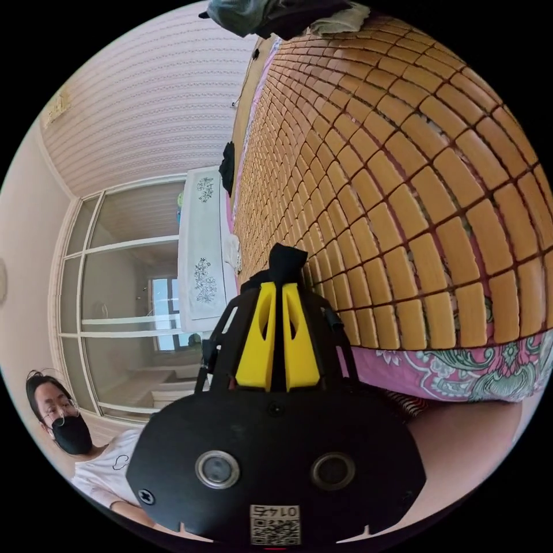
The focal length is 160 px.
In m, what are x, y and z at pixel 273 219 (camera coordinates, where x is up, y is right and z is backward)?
(0.153, -0.009, -0.378)

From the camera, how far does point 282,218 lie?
1.064 ft

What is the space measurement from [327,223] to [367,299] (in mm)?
104

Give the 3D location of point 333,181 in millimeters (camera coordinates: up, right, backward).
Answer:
(120, 67, -163)

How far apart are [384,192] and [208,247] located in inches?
63.22

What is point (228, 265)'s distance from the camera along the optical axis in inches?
58.83

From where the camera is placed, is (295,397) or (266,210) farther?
(266,210)

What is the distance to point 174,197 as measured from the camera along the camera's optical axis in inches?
71.88

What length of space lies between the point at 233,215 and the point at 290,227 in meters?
1.221

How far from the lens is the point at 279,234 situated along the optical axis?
35.4 cm

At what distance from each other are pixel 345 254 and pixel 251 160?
0.659 meters

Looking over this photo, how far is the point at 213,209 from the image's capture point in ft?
5.186

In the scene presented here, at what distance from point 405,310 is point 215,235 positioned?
167.7cm

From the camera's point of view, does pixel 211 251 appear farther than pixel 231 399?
Yes

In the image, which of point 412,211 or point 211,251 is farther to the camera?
point 211,251

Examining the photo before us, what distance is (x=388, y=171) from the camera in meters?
0.097

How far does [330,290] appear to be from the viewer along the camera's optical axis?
0.197 m

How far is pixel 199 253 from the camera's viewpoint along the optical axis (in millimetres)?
1464

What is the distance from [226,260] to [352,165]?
1.209 m

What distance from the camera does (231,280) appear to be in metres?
1.473

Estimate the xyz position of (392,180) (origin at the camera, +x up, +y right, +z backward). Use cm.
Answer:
(8.3, 9.4, -9.6)

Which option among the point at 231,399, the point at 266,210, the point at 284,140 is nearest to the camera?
the point at 231,399

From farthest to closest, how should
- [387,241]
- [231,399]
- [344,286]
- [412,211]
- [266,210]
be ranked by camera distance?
[266,210] > [344,286] > [387,241] > [412,211] > [231,399]
